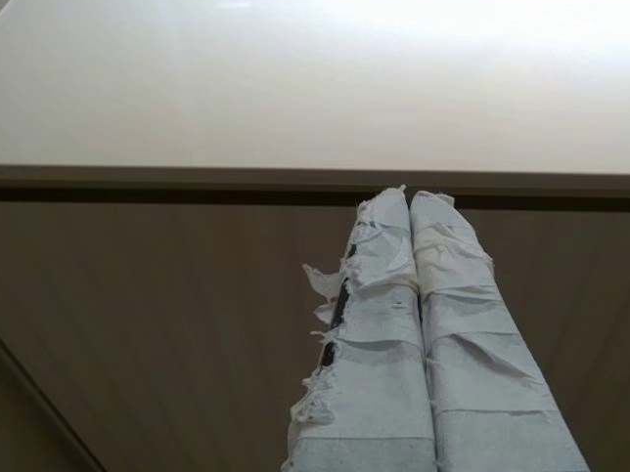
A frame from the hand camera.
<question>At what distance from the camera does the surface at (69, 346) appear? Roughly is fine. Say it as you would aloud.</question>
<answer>Six hundred seventy-seven millimetres</answer>
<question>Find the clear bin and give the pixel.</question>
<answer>No clear bin in this image</answer>
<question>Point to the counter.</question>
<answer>(414, 89)</answer>
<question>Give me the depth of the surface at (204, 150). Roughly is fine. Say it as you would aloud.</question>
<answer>Four hundred eighty millimetres</answer>
